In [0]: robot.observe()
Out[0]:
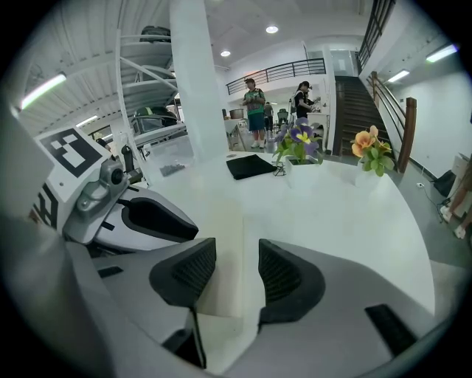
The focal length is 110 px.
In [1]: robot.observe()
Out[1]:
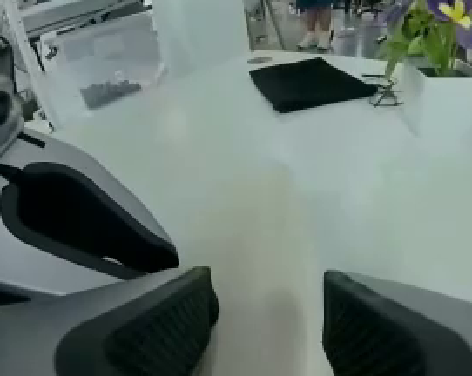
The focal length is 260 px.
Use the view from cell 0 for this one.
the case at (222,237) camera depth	18.1 cm
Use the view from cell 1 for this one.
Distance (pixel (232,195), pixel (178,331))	14.6 cm
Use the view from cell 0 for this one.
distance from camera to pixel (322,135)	197.4 cm
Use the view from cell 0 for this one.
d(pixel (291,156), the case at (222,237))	22.7 cm
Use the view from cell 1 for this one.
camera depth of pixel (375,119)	27.1 cm
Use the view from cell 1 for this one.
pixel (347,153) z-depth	23.4 cm
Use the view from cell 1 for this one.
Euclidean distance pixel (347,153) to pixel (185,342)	20.9 cm
